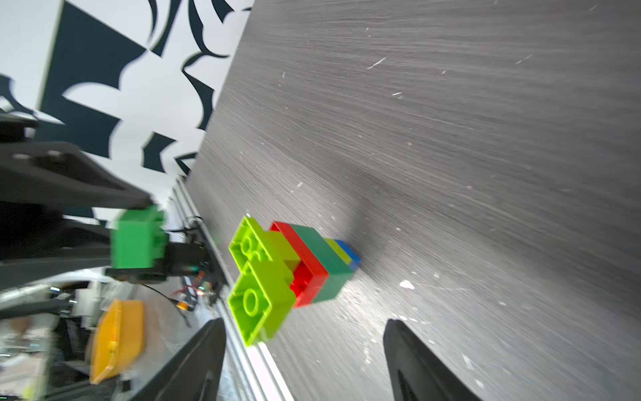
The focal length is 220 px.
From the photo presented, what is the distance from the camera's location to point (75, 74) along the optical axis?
480 mm

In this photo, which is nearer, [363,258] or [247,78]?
[363,258]

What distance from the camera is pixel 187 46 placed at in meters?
0.56

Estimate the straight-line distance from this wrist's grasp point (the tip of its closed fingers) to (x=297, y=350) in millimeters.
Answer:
226

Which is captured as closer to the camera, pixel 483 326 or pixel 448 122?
pixel 483 326

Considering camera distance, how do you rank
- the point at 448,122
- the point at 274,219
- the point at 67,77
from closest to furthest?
the point at 448,122, the point at 274,219, the point at 67,77

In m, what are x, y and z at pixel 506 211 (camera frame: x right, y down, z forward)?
(0.154, 0.006, 0.174)

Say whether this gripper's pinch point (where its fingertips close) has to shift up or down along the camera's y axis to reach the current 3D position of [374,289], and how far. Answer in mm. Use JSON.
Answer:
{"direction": "down", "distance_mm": 33}

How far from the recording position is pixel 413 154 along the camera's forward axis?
0.23 metres

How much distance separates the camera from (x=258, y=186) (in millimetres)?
402

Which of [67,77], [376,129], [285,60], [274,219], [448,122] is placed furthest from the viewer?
[67,77]

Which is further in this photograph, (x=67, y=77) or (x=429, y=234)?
(x=67, y=77)

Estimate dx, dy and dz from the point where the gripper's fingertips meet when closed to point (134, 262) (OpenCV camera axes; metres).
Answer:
(-0.111, -0.015, 0.047)

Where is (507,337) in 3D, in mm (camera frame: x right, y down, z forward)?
(144, 90, 162)

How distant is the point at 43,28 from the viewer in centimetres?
43.0

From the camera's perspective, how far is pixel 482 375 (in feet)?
0.55

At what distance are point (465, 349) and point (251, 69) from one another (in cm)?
56.3

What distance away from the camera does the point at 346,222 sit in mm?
269

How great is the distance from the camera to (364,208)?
25.6cm

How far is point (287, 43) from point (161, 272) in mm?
452

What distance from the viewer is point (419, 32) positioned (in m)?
0.25

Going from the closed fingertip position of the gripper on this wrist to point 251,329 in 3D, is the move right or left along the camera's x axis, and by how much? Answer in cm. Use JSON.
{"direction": "left", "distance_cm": 3.3}

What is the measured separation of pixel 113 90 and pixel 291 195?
1.717 ft

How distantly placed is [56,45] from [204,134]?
31.4cm

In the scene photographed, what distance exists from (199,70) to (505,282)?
2.375ft

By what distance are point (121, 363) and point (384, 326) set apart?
693 millimetres

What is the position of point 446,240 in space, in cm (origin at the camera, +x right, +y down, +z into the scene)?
(12.1, 3.1, 19.7)
